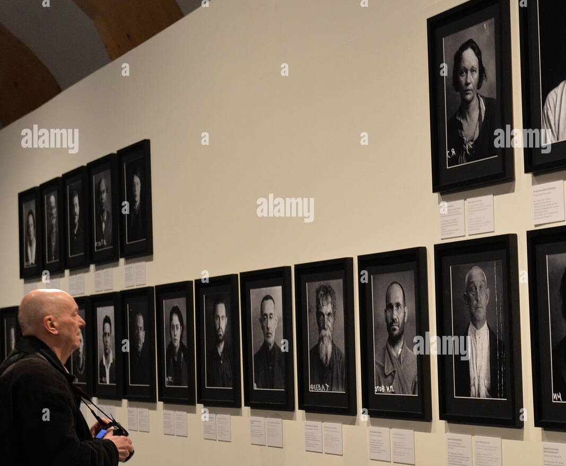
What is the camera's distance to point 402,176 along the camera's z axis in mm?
6041

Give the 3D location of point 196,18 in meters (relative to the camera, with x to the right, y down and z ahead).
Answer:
(-0.87, -2.15, 8.67)

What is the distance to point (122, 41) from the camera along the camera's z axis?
10950 millimetres

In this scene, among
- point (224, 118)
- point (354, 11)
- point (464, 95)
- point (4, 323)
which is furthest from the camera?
point (4, 323)

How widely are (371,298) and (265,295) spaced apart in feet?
4.50

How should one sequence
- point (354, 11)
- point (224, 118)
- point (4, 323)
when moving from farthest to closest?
point (4, 323) → point (224, 118) → point (354, 11)

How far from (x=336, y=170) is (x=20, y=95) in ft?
28.9

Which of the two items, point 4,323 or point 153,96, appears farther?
point 4,323

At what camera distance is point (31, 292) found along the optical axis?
656 cm

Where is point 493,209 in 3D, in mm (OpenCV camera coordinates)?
(1302, -143, 5336)

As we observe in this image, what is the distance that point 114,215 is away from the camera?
32.4ft

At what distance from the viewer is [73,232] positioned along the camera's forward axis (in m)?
10.9

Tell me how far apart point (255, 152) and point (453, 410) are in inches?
124

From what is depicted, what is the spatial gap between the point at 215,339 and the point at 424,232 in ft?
9.52

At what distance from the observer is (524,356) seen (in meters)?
5.08

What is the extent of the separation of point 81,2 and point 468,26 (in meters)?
7.06

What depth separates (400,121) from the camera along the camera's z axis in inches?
240

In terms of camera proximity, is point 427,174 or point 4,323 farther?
point 4,323

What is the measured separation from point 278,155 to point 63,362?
2.45m

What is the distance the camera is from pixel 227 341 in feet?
25.8

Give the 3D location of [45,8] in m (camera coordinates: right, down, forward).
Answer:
(-3.33, -3.16, 12.13)

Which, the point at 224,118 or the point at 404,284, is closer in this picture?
the point at 404,284

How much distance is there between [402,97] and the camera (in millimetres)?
6099
